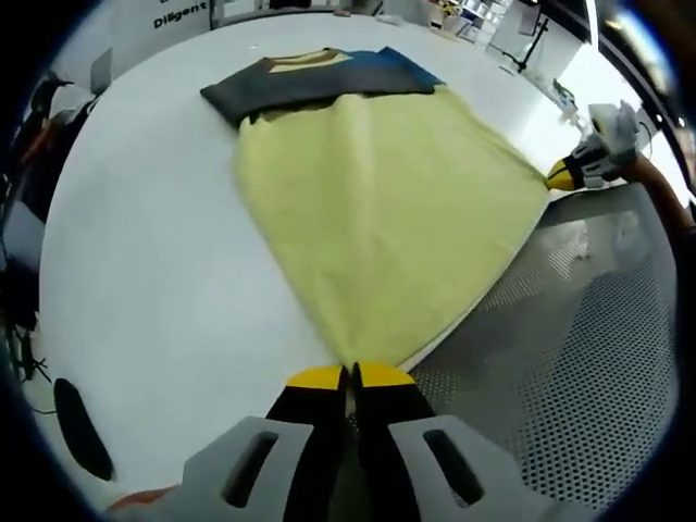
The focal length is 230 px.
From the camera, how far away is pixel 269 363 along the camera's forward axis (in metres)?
0.115

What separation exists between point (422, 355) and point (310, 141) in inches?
7.25

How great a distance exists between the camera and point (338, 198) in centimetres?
16.1

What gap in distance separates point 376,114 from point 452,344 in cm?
23.0

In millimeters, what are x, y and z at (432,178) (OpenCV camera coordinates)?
(70, -73, 189)

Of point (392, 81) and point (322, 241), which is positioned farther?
point (392, 81)

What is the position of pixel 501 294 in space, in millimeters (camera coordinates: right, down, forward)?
(124, 28, 163)

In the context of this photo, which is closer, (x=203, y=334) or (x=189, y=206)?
(x=203, y=334)

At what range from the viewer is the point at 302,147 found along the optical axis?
6.76 inches

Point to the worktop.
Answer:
[141,250]

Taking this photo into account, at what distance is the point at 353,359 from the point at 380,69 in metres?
0.383

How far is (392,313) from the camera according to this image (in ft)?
0.454

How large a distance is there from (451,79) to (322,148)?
392mm

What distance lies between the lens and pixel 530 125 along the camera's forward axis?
0.348 metres

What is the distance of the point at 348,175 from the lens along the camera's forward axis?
17.0cm

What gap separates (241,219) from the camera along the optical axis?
0.145 metres

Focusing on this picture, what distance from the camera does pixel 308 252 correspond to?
143 millimetres

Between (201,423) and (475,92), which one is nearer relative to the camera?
(201,423)

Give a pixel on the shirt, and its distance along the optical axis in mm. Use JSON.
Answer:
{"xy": [381, 207], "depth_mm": 165}
